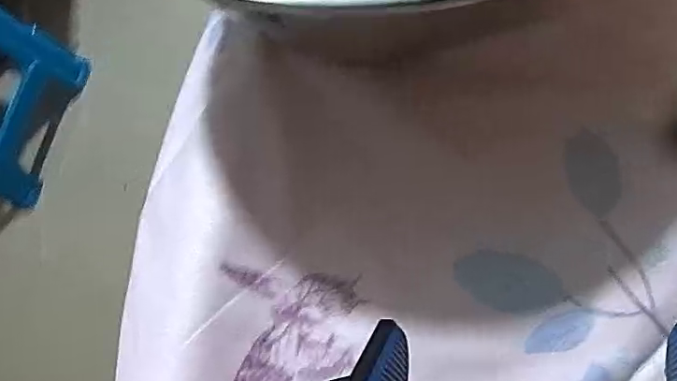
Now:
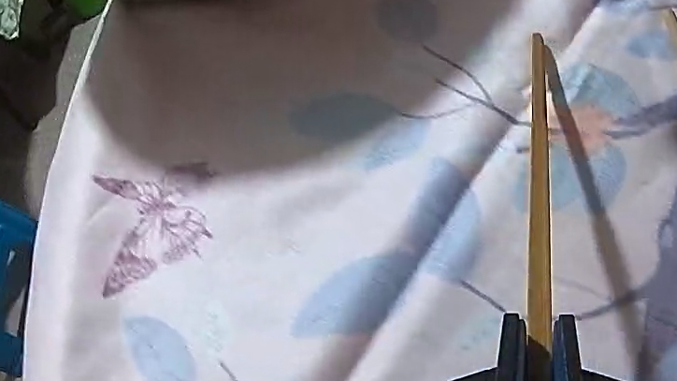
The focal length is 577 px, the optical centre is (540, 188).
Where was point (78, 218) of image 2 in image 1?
[196, 291]
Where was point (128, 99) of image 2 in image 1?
[263, 172]
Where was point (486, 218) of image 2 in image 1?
out of view
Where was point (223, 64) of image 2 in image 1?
[382, 165]
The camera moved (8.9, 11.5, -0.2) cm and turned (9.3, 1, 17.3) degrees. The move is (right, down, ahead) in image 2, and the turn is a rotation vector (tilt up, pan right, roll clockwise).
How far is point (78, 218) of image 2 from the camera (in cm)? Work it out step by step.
Same point in image 1: (196, 291)
Lens distortion: too large to triangulate
Estimated depth ≈ 21.0 cm
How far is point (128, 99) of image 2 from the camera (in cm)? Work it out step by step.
Same point in image 1: (263, 172)
Lens distortion: too large to triangulate
Estimated depth ≈ 24.0 cm
